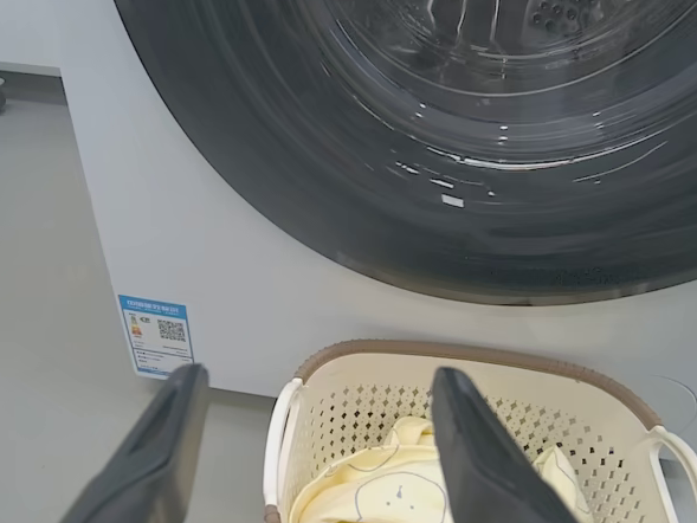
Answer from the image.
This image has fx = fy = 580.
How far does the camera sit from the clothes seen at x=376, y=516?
approx. 15.8in
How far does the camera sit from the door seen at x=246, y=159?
approx. 15.2in
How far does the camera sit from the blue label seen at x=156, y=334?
approx. 21.4in
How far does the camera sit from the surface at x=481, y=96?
approx. 16.6in
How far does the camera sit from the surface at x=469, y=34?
approx. 16.7in
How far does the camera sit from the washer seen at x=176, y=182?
approx. 17.3in
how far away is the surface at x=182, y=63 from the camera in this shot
approx. 14.1in
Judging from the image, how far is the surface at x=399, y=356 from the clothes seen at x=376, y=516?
approx. 5.6in
